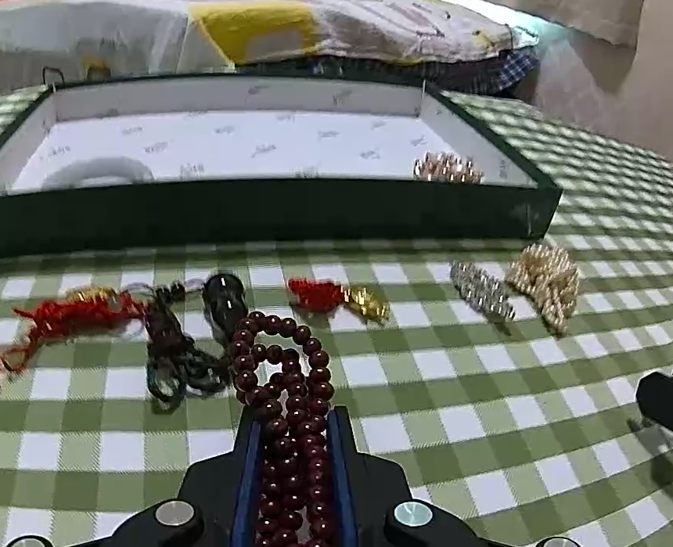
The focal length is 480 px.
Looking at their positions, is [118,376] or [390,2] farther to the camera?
[390,2]

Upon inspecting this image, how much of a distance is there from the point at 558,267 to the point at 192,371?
17.4 cm

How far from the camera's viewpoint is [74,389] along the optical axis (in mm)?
148

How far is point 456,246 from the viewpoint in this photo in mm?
256

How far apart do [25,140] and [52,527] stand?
27.7 cm

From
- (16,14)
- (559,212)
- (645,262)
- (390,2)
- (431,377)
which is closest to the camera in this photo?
(431,377)

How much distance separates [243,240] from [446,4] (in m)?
1.60

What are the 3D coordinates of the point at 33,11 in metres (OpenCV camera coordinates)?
(-0.602, -0.554, 0.738)

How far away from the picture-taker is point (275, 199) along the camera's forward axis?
219mm

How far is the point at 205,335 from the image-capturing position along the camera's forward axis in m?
0.18

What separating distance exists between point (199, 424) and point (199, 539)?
8.1 centimetres

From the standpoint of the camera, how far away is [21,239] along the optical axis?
195mm

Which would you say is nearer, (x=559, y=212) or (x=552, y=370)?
(x=552, y=370)

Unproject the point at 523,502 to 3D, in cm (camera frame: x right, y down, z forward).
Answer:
(6.3, 7.3, 13.6)

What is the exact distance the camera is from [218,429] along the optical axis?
0.478ft

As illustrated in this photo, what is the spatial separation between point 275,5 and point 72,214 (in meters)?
0.56

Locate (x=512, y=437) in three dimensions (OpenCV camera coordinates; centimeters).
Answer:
(6.4, 5.8, 15.8)

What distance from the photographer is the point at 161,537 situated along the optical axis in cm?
6.5

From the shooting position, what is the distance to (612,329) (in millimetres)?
218

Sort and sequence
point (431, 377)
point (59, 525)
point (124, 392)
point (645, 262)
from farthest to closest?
point (645, 262)
point (431, 377)
point (124, 392)
point (59, 525)

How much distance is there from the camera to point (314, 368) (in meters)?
0.13

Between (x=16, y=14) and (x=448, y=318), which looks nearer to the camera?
(x=448, y=318)

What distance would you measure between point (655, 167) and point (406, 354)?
528 mm
